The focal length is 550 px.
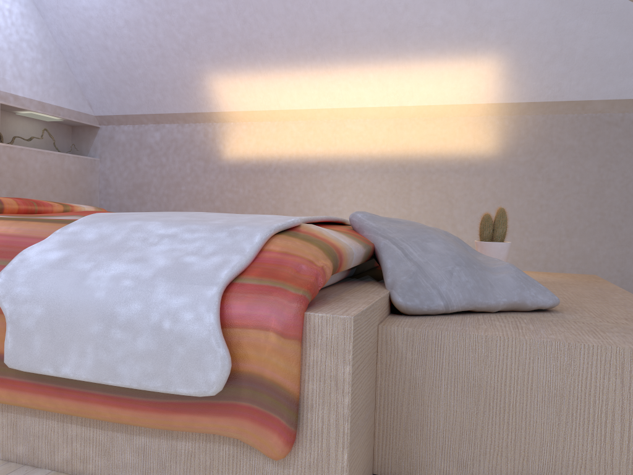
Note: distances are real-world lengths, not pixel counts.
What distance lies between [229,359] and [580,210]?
3.33m

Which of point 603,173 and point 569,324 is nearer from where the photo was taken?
point 569,324

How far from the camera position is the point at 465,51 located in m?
3.48

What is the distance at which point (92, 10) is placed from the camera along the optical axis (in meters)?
3.93

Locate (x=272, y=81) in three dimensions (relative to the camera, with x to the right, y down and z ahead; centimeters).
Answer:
(-32, -113, 399)

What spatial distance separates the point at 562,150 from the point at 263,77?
2128mm

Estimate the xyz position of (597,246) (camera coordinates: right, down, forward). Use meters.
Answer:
(1.84, 0.06, 3.58)

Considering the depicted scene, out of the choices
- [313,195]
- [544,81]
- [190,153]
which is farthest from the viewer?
[190,153]

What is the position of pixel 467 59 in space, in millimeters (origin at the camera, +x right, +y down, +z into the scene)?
(969, -1139, 3513)

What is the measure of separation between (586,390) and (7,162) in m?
3.98

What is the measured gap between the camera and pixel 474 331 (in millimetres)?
1068

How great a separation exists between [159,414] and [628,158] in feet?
11.5

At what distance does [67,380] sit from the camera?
3.33ft

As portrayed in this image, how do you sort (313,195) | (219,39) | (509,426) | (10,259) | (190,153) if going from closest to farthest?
1. (509,426)
2. (10,259)
3. (219,39)
4. (313,195)
5. (190,153)

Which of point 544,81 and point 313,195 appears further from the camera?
point 313,195

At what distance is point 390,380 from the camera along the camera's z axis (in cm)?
109

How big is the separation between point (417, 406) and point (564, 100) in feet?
10.2

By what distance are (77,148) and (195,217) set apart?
13.4ft

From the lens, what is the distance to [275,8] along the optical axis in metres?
3.58

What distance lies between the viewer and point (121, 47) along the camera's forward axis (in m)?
4.09

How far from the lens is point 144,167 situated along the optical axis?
460cm

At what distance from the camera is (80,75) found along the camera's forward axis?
14.4ft

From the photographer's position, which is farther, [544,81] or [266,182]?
[266,182]
